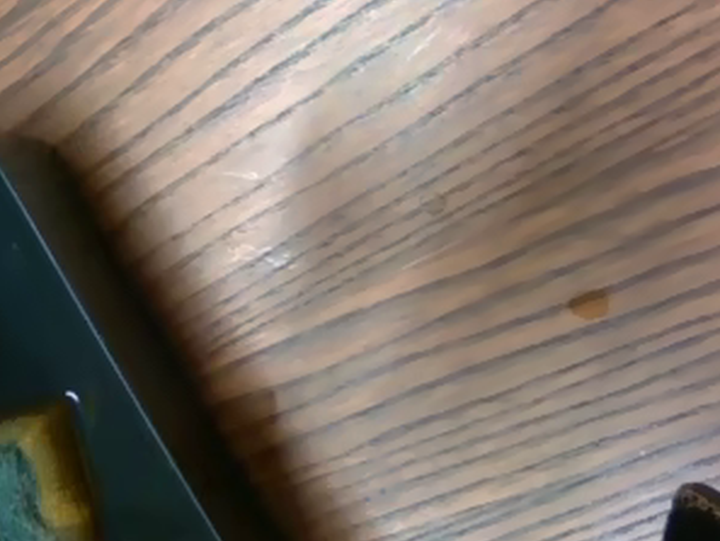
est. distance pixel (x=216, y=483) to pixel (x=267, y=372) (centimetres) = 3.5
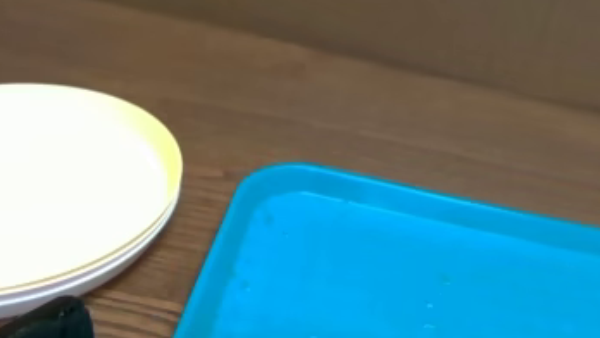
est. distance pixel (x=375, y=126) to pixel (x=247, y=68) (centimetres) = 14.0
